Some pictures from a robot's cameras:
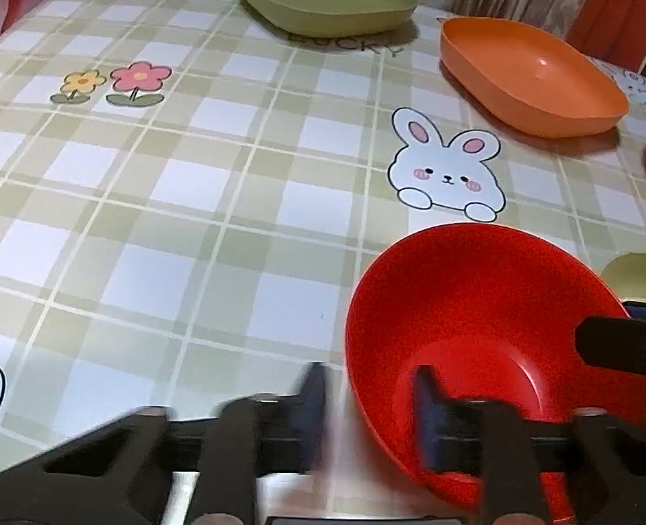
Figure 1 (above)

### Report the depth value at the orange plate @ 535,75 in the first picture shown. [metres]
0.372 m

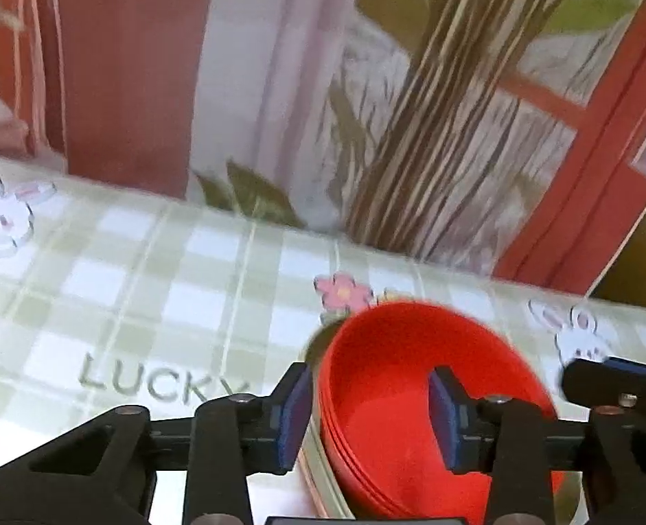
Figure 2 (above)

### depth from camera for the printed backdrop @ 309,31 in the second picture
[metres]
0.296 m

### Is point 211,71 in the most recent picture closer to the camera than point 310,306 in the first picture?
No

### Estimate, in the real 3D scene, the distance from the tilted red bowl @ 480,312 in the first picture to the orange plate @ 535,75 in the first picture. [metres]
0.270 m

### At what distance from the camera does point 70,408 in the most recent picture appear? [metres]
0.216 m

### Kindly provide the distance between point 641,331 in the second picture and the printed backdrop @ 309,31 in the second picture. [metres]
0.370 m

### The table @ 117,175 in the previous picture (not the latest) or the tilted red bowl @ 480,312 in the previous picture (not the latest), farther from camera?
The table

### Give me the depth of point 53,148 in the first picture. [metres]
0.245 m

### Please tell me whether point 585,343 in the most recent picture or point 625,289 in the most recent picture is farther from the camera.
Point 625,289 in the most recent picture

